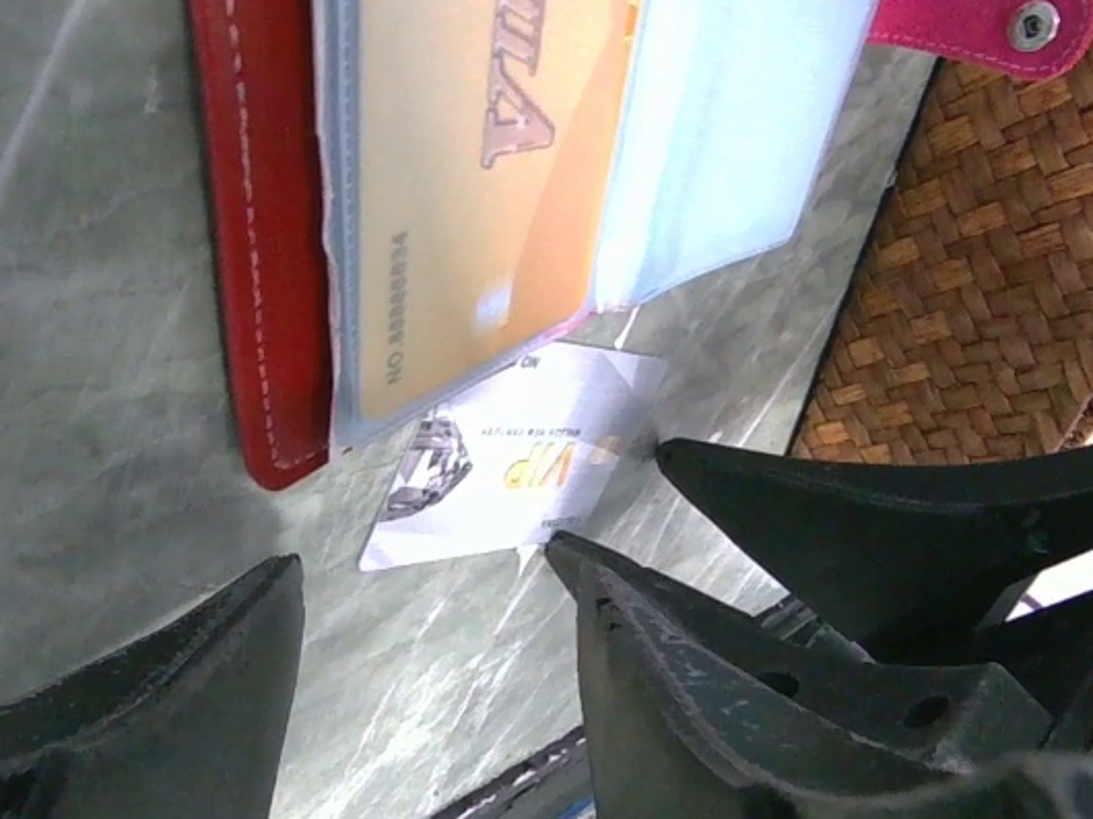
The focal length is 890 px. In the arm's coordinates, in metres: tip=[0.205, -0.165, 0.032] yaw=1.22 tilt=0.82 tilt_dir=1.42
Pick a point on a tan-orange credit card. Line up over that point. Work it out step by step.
Tan-orange credit card: at (473, 60)
Spot straight below the gripper: (339, 502)
Error right in the picture ≈ 0.019 m
Error up in the picture ≈ 0.076 m
Picture right, in the arm's axes = (cos(yaw), sin(yaw)) = (cos(1.22), sin(1.22)) = (0.344, 0.939)
Picture up, in the arm's axes = (-sin(yaw), cos(yaw)) = (-0.939, 0.344)
Move = error right × picture right + error up × picture up = 0.019 × (0.344, 0.939) + 0.076 × (-0.939, 0.344) = (-0.065, 0.044) m
Goal = tip + move = (0.205, -0.165) + (-0.065, 0.044) = (0.140, -0.121) m
Length of the move = √((-0.065)² + 0.044²) = 0.078 m
Lined up before the move (within 0.02 m)? 0.078 ≥ 0.02, so no
